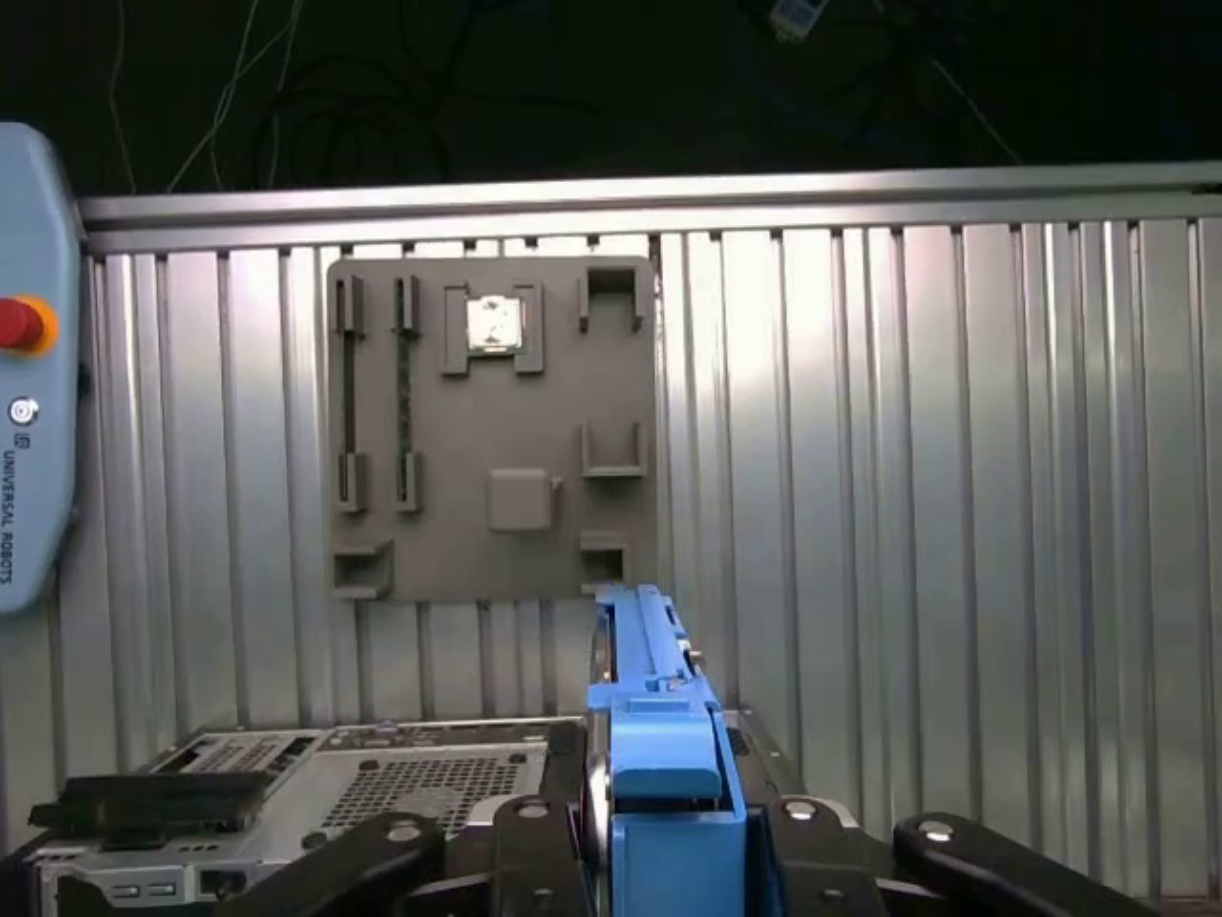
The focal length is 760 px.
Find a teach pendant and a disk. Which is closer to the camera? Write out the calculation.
Teach pendant: at (35, 363), depth ≈ 44.7 cm
Disk: at (650, 707), depth ≈ 13.8 cm
Compare the depths: 13.8 < 44.7
Closer to the camera: disk
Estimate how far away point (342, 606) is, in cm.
48.8
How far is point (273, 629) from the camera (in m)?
0.488
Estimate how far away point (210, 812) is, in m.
0.332
